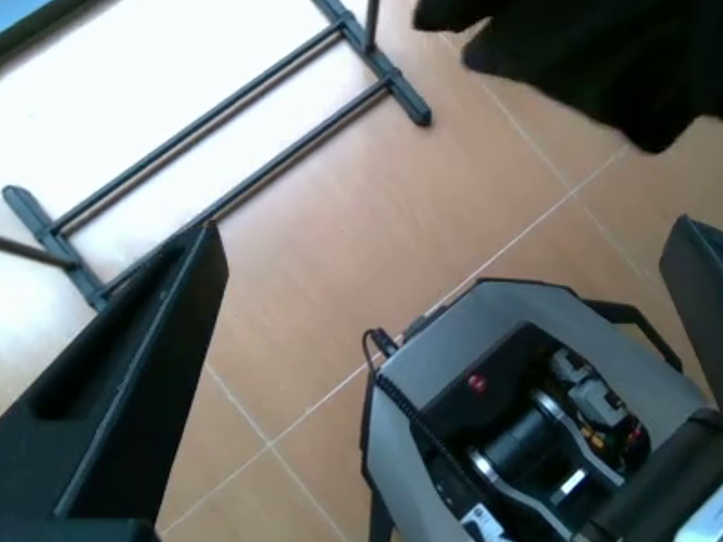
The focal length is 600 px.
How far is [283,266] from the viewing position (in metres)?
1.275

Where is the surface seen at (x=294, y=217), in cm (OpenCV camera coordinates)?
(-14.4, -11.9, 129.4)

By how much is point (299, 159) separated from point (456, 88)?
0.397 meters

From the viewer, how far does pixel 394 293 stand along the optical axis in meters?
1.267

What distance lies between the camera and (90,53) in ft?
4.414

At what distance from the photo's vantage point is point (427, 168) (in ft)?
4.322

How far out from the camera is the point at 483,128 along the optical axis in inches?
52.55

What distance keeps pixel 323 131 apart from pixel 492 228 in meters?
0.432

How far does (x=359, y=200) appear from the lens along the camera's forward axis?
1303mm

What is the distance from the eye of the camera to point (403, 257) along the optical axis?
50.45 inches

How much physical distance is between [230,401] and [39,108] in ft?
2.497

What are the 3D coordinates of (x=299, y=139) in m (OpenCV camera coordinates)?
(-0.136, -0.296, 1.321)

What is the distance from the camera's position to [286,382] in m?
1.227

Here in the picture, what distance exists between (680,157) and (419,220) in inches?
24.17

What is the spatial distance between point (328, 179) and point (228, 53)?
37.3cm

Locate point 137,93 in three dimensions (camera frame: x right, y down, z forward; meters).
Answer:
(-0.493, -0.395, 1.333)

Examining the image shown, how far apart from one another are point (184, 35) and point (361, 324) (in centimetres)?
76.7

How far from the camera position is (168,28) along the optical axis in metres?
1.360
